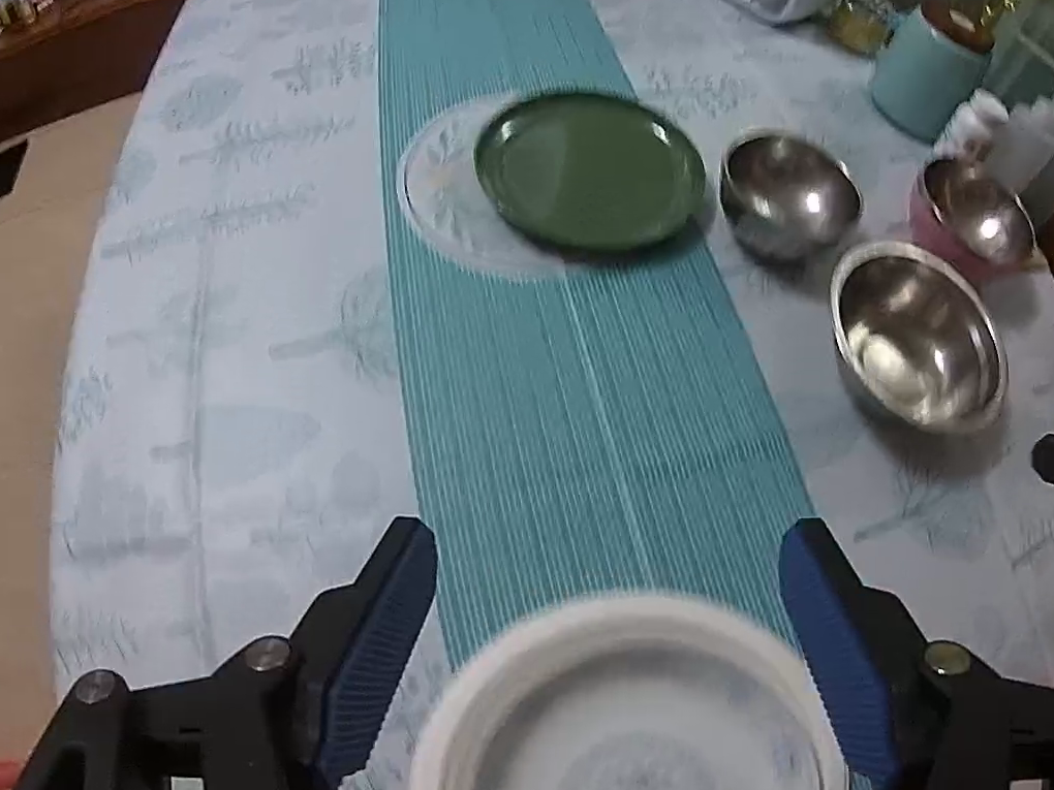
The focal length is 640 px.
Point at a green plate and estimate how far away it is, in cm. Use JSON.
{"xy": [579, 169], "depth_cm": 47.6}
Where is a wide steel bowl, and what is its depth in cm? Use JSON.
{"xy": [791, 201], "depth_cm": 46.2}
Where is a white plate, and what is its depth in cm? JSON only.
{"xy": [630, 776], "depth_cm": 27.8}
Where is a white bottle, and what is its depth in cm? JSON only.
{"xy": [1026, 141], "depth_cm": 49.4}
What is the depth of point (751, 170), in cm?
45.2
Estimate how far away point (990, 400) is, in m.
0.382
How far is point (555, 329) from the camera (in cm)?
40.8
